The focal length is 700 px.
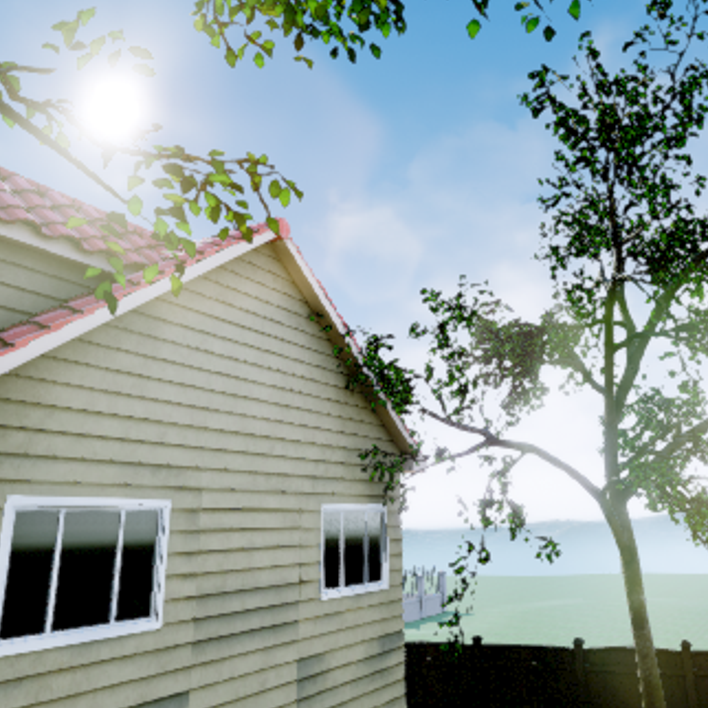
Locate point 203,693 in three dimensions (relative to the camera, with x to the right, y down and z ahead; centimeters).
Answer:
(-169, 395, 894)

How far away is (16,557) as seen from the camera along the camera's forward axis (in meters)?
7.33

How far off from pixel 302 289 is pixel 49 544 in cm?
533

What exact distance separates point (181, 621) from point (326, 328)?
15.6 feet

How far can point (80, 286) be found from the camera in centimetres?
873

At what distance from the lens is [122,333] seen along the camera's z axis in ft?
28.1

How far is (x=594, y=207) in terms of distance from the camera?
572 inches

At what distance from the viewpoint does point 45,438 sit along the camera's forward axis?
25.1 feet

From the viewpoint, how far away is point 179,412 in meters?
9.13

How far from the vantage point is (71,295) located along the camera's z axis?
8608mm

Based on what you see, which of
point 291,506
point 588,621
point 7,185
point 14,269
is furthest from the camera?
point 588,621

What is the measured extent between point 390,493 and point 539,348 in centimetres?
652

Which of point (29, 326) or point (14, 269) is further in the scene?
point (14, 269)

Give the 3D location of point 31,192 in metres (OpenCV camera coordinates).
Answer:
(-3.85, -2.01, 8.98)

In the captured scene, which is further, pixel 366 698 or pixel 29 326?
pixel 366 698

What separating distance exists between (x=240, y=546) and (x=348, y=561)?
2632mm

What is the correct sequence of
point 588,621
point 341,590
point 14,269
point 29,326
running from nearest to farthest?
point 29,326
point 14,269
point 341,590
point 588,621

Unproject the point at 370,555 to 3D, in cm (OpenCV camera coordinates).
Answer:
(36, 337, 1236)

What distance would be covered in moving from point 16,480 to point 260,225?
494 centimetres

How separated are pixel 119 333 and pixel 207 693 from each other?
4400mm

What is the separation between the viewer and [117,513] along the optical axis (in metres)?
8.31

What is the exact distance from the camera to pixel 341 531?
11.7 meters

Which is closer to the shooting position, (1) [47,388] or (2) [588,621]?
(1) [47,388]
